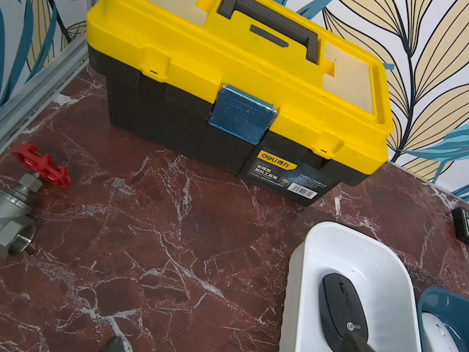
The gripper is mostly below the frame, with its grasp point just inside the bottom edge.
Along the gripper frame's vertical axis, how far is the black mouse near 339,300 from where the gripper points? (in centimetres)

20.6 cm down

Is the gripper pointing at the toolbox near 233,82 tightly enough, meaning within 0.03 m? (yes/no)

no

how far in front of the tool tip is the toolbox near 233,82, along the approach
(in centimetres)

24.8 cm

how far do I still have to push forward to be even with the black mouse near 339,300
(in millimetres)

207 mm

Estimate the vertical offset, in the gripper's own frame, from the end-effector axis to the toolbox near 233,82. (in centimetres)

4.7 cm up

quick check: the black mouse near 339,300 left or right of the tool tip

right

